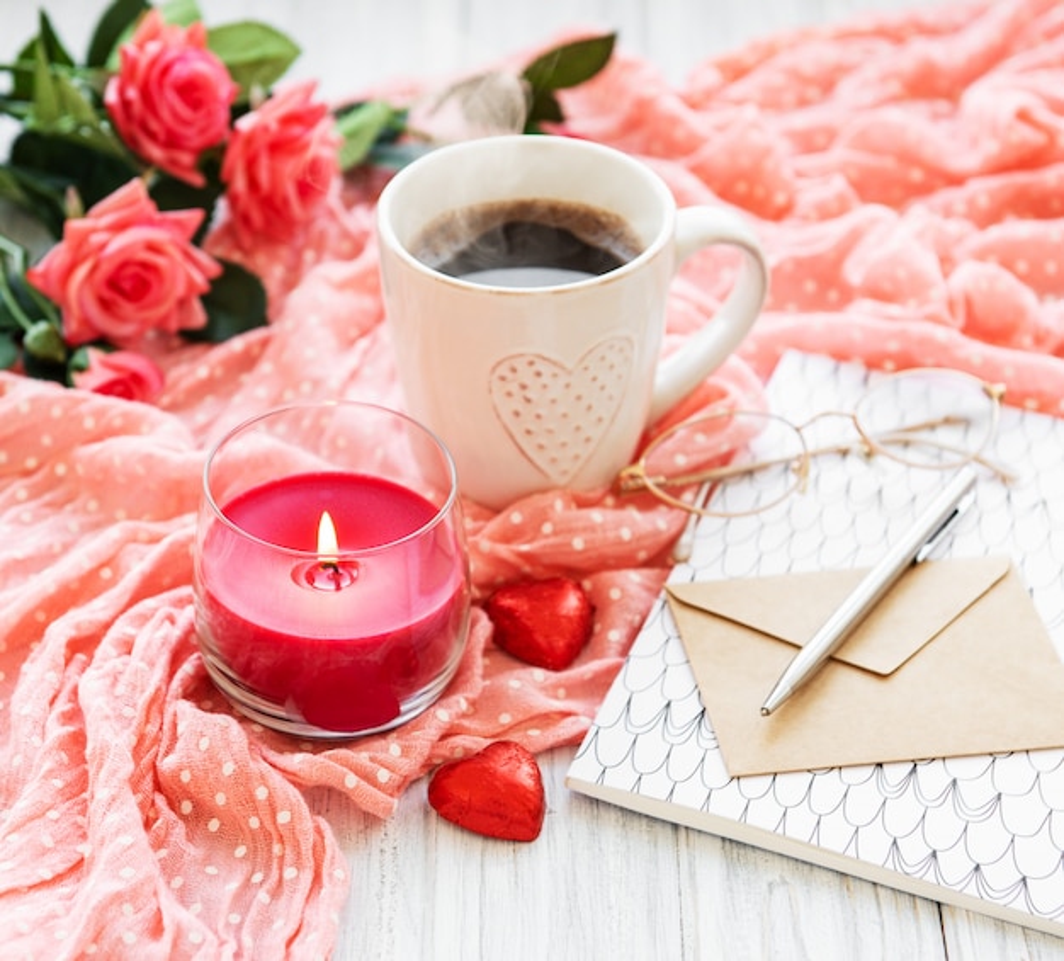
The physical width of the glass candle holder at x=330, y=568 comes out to 3.1 inches.
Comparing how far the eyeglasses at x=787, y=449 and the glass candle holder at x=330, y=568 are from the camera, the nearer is the glass candle holder.
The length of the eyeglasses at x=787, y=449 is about 5.2 inches.
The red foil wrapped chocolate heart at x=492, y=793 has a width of 1.3 inches.
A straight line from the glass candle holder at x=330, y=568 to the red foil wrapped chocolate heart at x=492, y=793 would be 3.1 inches long.
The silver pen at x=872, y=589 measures 0.3 inches across.
